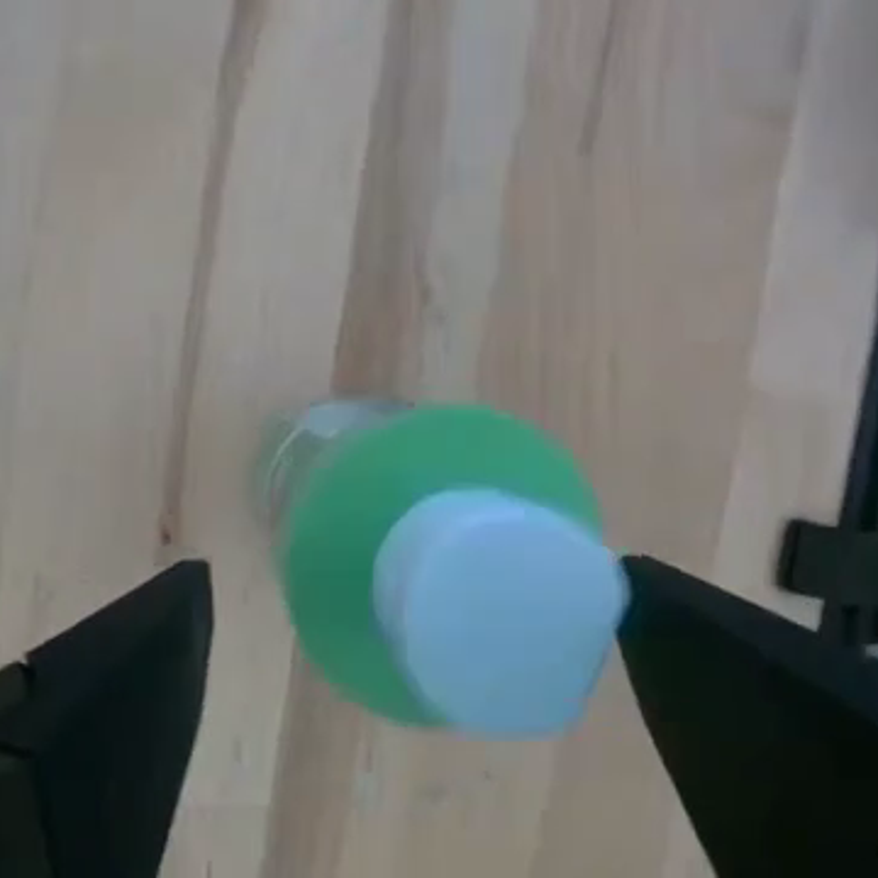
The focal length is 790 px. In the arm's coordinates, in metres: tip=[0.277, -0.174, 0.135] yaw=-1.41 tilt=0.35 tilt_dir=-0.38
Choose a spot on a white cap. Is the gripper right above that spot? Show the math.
White cap: at (496, 610)
Going straight down, the gripper lands at: (408, 584)
Offset right in the picture ~ 0.004 m
Offset up in the picture ~ 0.001 m
Picture right, in the arm's axes = (cos(yaw), sin(yaw)) = (cos(-1.41), sin(-1.41)) = (0.160, -0.987)
Picture up, in the arm's axes = (-sin(yaw), cos(yaw)) = (0.987, 0.160)
Move = offset right * picture right + offset up * picture up = 0.004 * (0.160, -0.987) + 0.001 * (0.987, 0.160) = (0.002, -0.004) m
Goal = tip + move = (0.277, -0.174) + (0.002, -0.004) = (0.279, -0.178) m
Distance to move = sqrt(0.002**2 + (-0.004)**2) = 0.004 m
Lined up (within 0.02 m)? 0.004 < 0.02, so yes
